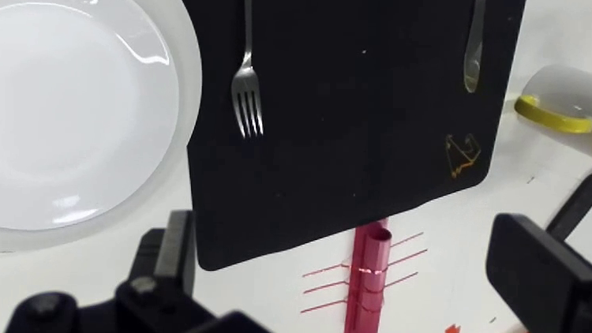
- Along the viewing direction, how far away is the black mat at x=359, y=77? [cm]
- 50.8cm
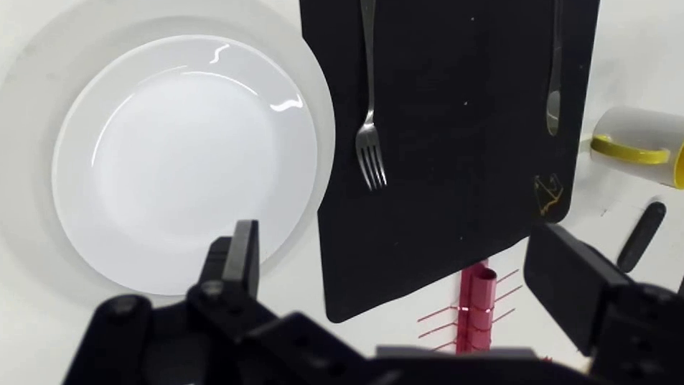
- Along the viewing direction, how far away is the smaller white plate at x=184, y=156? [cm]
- 34.6cm
